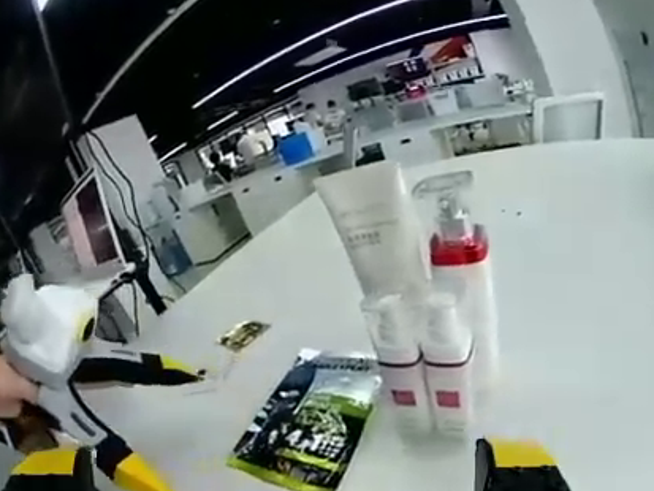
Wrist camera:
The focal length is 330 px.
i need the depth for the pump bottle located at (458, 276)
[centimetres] Approx. 19.4cm
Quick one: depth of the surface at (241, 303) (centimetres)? Approx. 57.4cm
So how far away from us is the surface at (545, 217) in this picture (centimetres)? Approx. 46.1cm
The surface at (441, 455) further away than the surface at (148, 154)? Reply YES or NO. NO
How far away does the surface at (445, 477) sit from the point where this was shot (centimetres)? Approx. 17.5cm
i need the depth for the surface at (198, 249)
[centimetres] Approx. 370.1cm
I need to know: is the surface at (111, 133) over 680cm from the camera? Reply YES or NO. NO
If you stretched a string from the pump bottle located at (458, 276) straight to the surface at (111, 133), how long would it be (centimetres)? Approx. 495.2cm
